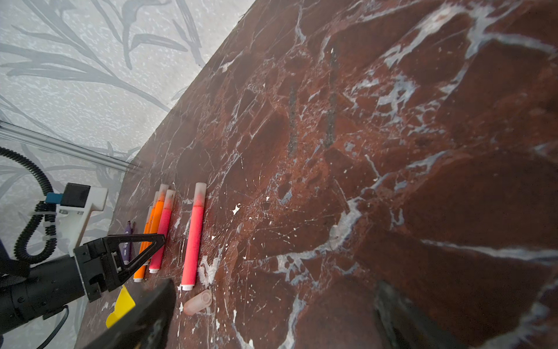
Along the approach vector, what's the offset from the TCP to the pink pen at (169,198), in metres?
0.254 m

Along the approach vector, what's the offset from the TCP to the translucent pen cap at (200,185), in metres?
0.196 m

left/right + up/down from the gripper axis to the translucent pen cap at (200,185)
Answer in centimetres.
left 10.3 cm; down 5.8 cm

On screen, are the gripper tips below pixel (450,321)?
no

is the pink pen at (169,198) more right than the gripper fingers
no

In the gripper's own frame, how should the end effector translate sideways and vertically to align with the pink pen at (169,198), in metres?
left 0.189 m; down 0.114 m

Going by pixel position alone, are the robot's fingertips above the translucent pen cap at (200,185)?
no

